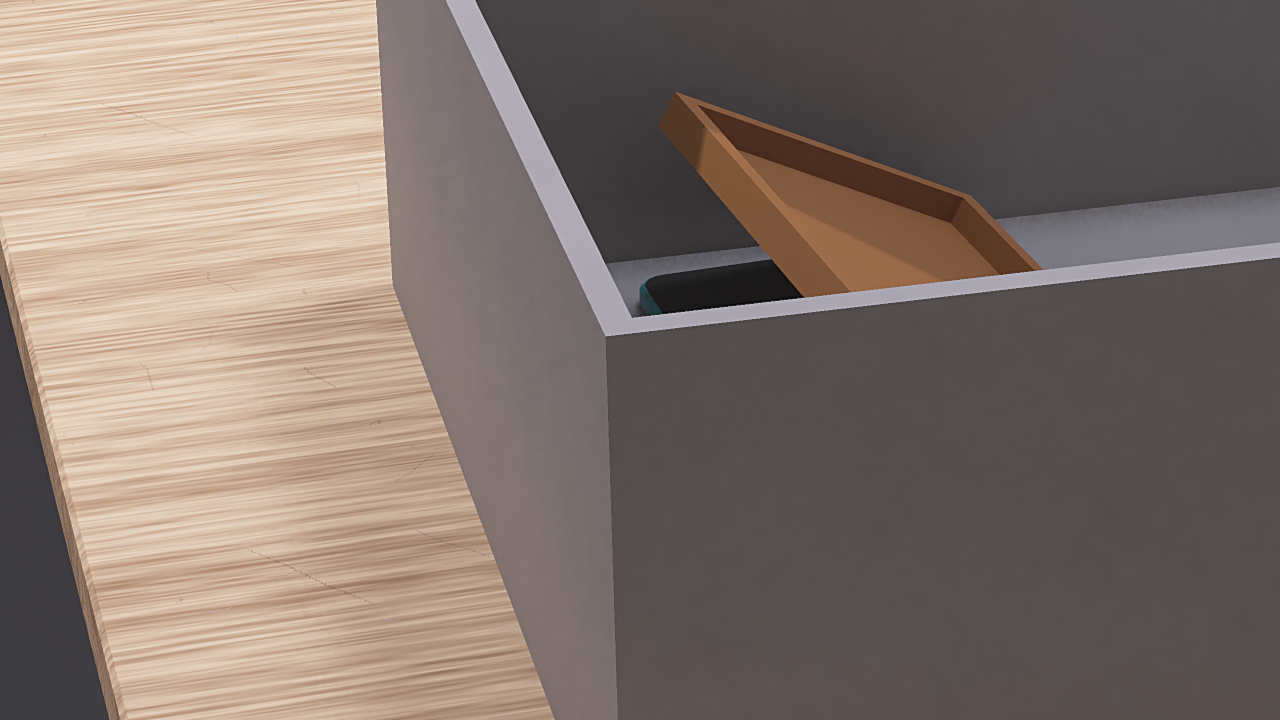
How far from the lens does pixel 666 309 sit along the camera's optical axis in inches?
53.07

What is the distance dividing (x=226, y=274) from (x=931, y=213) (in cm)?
25.5

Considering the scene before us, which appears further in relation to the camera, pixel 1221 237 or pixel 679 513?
pixel 1221 237

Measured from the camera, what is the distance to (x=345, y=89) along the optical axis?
5.124ft

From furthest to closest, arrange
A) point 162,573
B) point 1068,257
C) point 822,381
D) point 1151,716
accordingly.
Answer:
point 1068,257 > point 162,573 > point 1151,716 > point 822,381

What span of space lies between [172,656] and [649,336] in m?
0.260

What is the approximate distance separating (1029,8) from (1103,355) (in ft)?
1.344

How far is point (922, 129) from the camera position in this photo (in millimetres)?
1405

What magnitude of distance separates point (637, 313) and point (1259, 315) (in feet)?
1.283

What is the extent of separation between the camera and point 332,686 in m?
1.151

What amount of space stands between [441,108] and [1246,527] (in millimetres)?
312

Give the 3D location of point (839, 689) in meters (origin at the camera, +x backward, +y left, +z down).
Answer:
(-1.031, -0.053, 0.087)

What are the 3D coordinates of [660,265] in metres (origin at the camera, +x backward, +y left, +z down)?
(-1.399, -0.007, -0.034)

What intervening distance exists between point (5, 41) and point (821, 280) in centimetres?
51.9

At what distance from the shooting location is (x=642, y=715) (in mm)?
1021

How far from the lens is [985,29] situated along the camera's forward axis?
1.393 metres

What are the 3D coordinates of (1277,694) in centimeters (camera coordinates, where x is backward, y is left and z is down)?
(-106.2, -17.4, 9.1)

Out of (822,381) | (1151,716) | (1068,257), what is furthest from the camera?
(1068,257)

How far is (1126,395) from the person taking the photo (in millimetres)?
1010

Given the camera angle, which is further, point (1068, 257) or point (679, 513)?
point (1068, 257)

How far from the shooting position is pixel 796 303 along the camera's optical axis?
98.5cm

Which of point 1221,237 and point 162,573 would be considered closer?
point 162,573

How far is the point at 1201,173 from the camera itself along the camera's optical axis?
1.438 metres
